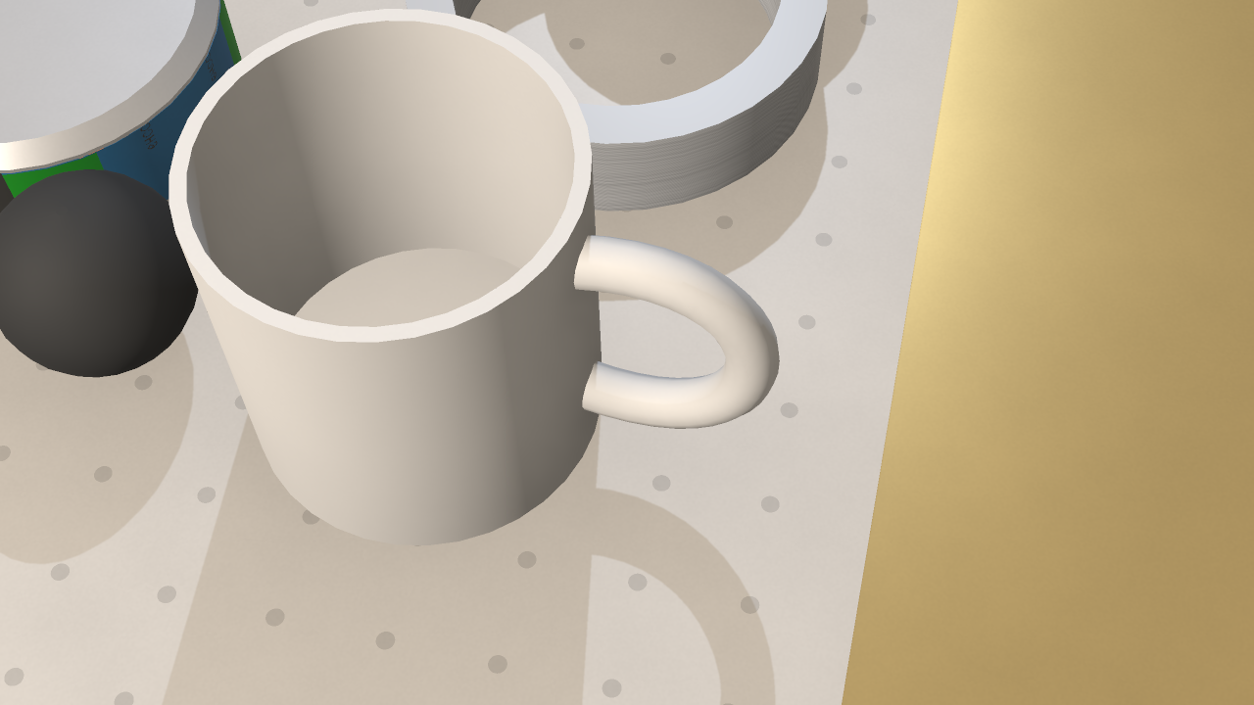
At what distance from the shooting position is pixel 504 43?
30.9 centimetres

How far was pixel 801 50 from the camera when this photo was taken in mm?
376

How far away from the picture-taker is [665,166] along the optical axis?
1.219 ft

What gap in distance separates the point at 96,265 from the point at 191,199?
0.04 meters

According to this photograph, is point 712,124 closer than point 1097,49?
Yes

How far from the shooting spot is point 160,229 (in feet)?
1.11

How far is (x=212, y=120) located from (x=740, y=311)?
0.10 metres

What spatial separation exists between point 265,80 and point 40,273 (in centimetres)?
6.1

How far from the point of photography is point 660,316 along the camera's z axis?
368 millimetres

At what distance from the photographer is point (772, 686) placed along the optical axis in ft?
1.06

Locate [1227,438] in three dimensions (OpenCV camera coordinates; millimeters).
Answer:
(124, 18, 350)

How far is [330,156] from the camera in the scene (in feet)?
1.11

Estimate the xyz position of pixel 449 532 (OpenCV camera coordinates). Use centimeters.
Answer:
(-3.5, 3.6, 33.6)

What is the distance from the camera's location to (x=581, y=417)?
0.34 metres

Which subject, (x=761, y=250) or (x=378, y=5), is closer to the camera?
(x=761, y=250)

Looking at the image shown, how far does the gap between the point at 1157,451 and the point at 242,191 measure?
191 millimetres
